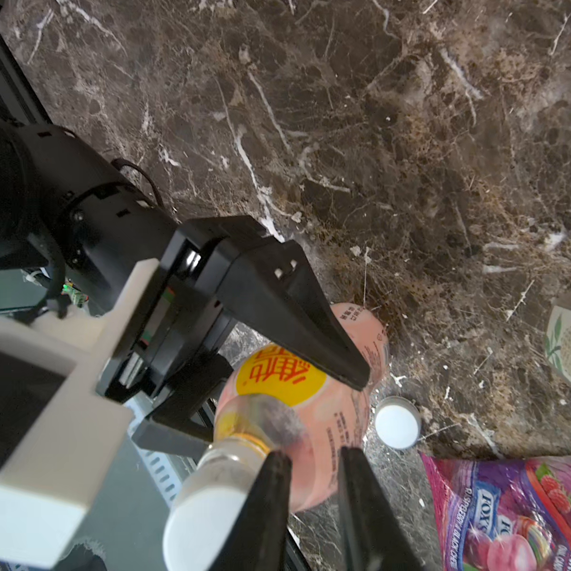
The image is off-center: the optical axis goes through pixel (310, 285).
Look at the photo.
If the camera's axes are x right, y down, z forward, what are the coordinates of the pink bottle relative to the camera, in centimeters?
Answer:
(-1.1, 4.4, 12.3)
